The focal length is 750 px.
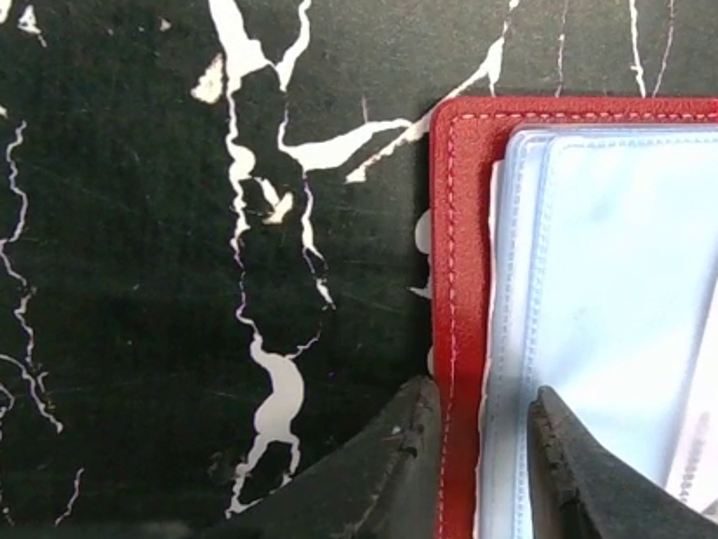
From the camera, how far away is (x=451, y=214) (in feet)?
0.458

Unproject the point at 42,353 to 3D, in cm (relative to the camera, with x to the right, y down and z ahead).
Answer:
(-5.4, 1.5, 14.0)

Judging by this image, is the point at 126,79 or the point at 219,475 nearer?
the point at 126,79

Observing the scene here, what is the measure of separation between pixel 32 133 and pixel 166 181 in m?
0.021

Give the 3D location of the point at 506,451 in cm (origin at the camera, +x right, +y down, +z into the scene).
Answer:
(3.0, 3.7, 15.1)

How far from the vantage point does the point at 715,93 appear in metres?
0.141

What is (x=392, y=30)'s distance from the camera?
13.1 centimetres

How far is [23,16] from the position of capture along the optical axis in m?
0.124

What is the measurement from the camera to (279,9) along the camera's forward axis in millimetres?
128

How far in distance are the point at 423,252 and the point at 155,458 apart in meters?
0.064

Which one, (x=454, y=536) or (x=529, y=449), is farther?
(x=454, y=536)

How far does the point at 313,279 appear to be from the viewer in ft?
0.467

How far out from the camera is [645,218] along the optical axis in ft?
0.452

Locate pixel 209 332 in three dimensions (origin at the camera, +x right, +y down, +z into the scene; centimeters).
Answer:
(-2.6, 1.2, 14.3)

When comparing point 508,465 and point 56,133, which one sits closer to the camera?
point 56,133

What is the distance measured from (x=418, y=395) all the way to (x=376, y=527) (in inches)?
2.31

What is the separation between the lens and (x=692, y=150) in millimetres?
136

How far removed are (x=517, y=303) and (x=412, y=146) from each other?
3.5cm

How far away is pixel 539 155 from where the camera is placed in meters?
0.134

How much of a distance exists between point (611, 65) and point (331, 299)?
68 mm

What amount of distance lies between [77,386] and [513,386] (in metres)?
0.080
